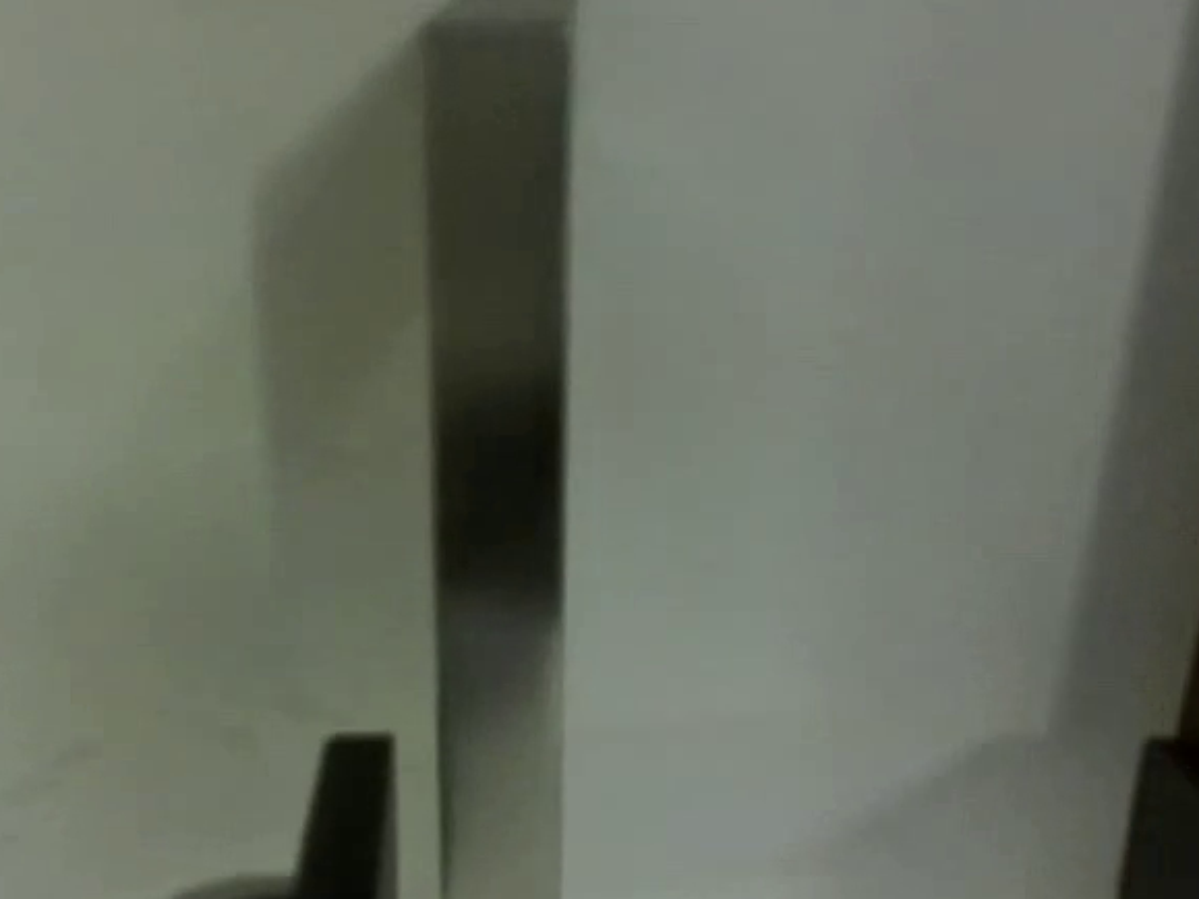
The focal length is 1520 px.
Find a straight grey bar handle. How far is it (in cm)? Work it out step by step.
Pixel: (500, 400)
Endpoints: (431, 502), (565, 504)
Span in the image = √((565 - 431)² + (504 - 502)²) = 134 px
Physical span ≈ 1.3 cm
Depth = focal length × physical span / span in the image = 1520 × 1.3 / 134 = 14.7 cm
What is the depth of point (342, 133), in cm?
15.2
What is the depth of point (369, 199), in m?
0.155
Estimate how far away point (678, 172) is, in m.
0.152
